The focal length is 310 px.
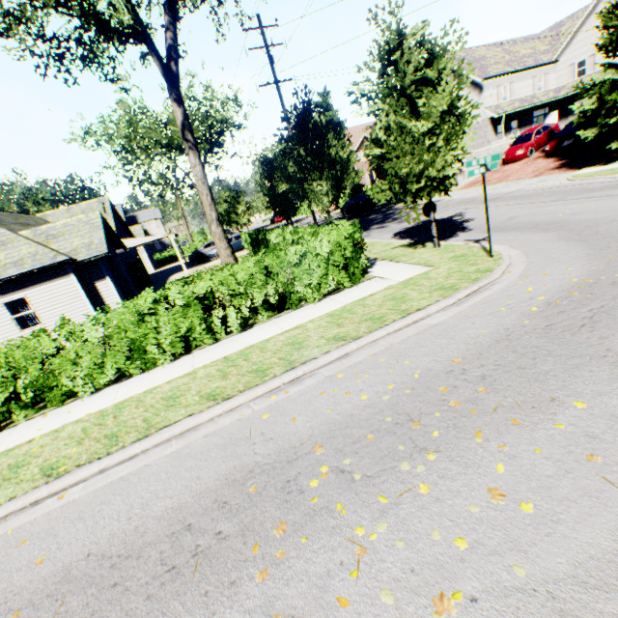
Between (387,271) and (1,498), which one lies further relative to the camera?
(387,271)

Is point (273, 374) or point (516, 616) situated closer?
point (516, 616)

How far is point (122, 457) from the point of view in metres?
4.83

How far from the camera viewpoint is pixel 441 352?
504cm

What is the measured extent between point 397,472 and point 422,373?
1796 mm

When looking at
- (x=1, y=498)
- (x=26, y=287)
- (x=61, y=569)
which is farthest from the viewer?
(x=26, y=287)

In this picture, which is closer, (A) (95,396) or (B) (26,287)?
(A) (95,396)

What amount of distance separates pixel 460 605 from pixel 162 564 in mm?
2722

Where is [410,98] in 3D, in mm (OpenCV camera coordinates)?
(2972, -6156, 9016)

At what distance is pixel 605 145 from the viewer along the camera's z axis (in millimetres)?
16422

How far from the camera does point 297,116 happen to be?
15.0 m

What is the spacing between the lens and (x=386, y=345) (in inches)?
227

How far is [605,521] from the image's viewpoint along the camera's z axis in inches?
93.3

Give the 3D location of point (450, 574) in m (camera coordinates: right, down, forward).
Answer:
(1.08, 2.02, 2.35)

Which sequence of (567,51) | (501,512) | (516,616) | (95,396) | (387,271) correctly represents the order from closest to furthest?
(516,616), (501,512), (95,396), (387,271), (567,51)

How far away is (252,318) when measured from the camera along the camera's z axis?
912 cm

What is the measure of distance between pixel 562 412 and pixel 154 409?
6210 millimetres

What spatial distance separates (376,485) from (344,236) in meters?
7.53

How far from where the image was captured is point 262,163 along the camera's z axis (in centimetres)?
2134

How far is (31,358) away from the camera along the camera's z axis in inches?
268

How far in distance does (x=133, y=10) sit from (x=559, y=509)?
54.4ft

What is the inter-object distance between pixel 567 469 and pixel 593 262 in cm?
558

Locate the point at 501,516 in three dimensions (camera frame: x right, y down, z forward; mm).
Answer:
(1627, 1749, 2609)
